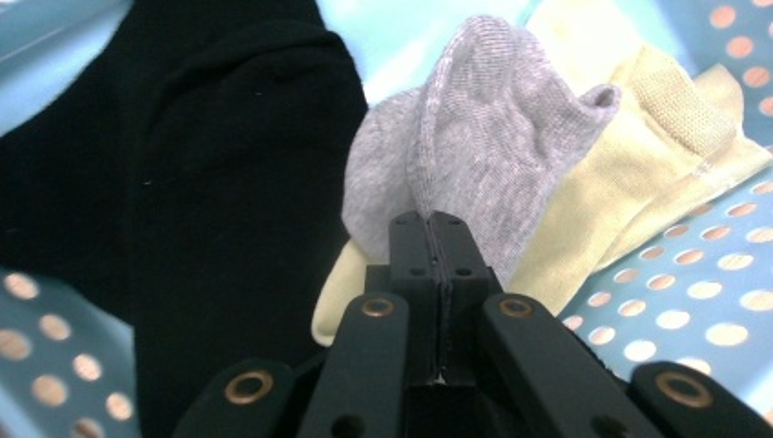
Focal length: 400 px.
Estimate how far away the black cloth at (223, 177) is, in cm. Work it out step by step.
Real size ~ 11.5 cm
Endpoints: (84, 294), (353, 70)
Apparent size = sqrt((353 - 84)**2 + (294 - 70)**2) = 350 px
Distance from the camera = focal length * real size / apparent size = 400 * 11.5 / 350 = 13.1 cm
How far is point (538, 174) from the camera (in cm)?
12.3
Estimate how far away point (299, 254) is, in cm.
14.0
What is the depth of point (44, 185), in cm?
10.8
